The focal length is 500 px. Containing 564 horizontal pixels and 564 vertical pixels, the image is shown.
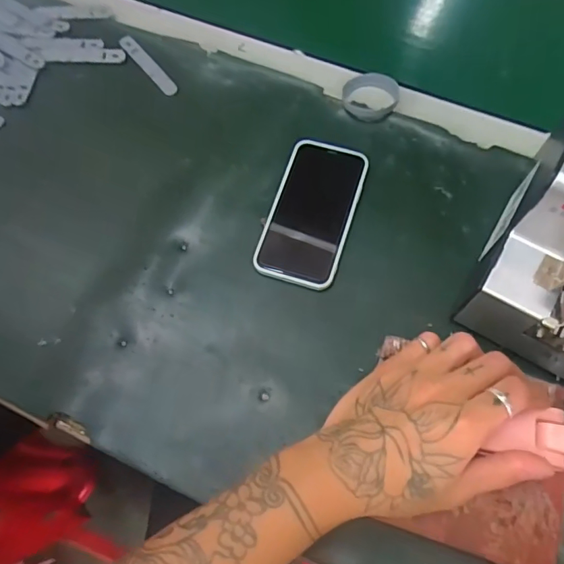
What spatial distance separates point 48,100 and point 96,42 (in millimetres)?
85

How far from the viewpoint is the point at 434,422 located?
1.000ft

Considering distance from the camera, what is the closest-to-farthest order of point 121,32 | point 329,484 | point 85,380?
point 329,484
point 85,380
point 121,32

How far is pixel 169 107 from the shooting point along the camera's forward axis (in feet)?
1.688

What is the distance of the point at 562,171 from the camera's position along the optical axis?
313 mm

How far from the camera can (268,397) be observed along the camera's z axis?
0.413 metres

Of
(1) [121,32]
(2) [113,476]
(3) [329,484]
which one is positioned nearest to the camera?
(3) [329,484]

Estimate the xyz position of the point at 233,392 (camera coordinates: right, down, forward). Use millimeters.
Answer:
(-40, 92, 414)

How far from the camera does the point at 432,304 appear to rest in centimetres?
43.3

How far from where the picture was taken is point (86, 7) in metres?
0.553

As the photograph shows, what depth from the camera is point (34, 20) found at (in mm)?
556

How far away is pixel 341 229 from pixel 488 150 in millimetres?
166

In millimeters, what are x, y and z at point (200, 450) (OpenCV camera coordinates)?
(-63, 132, 388)

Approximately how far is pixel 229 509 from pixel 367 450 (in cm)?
9.5

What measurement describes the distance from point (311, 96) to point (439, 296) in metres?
0.244

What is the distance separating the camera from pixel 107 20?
551 mm

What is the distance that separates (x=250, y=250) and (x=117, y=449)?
19.9 cm

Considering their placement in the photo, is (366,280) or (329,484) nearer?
(329,484)

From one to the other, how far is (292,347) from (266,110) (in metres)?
0.246

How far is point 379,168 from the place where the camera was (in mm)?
480

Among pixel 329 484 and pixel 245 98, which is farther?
pixel 245 98

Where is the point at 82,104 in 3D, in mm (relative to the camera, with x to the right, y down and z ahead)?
(-208, -185, 517)

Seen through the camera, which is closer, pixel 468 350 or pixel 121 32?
pixel 468 350
